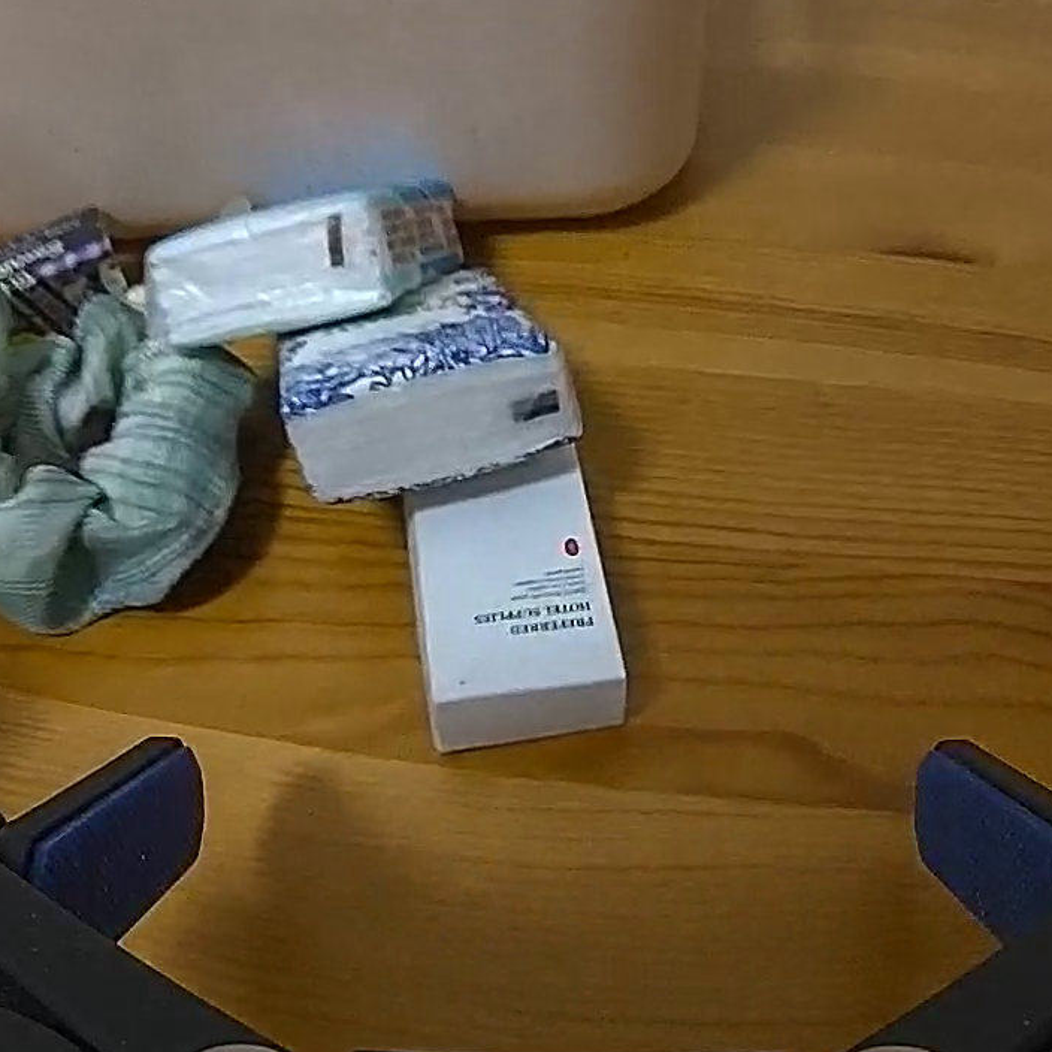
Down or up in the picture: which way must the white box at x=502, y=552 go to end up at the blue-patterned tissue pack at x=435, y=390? Up
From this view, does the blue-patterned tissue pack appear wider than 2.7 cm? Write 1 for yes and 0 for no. 1
